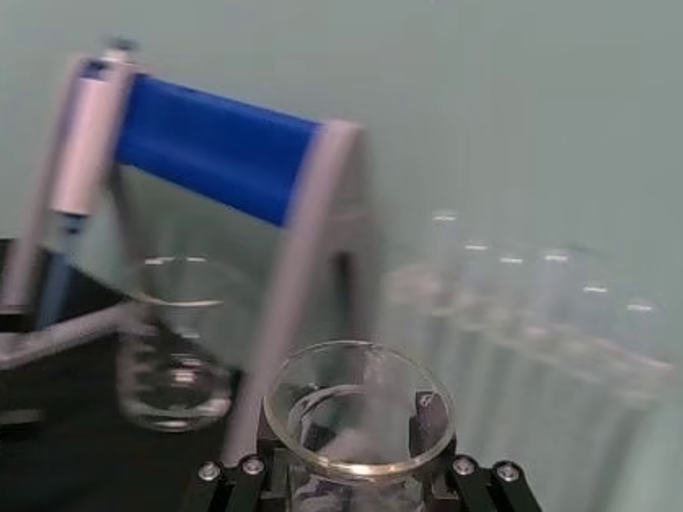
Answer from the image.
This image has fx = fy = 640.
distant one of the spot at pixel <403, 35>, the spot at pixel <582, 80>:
the spot at pixel <403, 35>
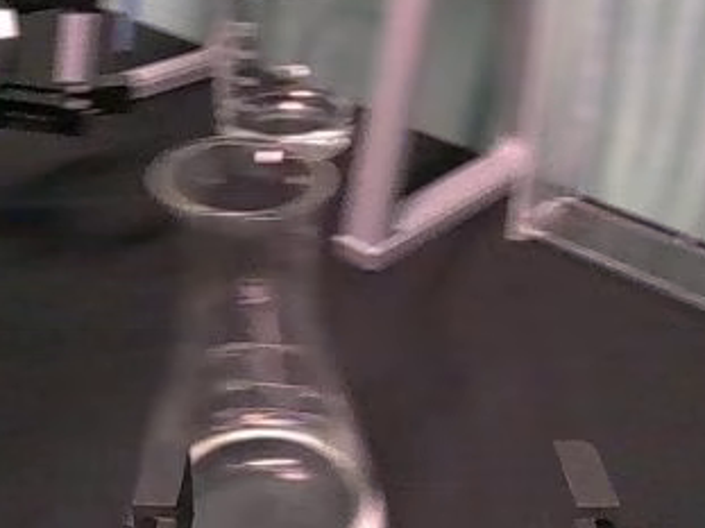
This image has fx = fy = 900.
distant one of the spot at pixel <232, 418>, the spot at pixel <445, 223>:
the spot at pixel <445, 223>
